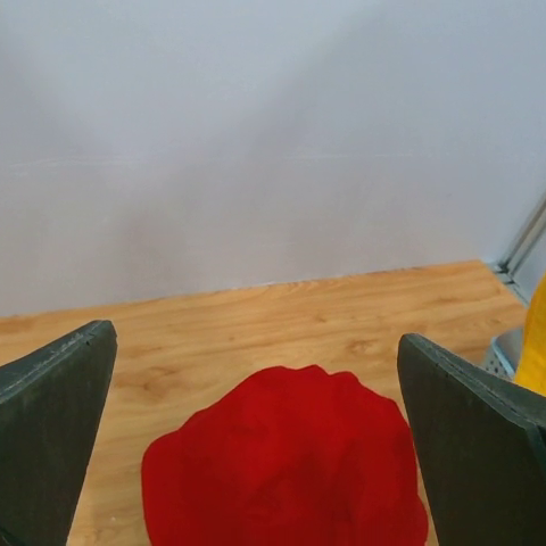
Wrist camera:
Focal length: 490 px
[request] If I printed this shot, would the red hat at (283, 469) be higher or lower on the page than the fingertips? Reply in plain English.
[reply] The red hat at (283, 469) is lower in the shot.
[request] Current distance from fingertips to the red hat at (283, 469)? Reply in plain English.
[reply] From the fingertips, the distance to the red hat at (283, 469) comes to 22 centimetres.
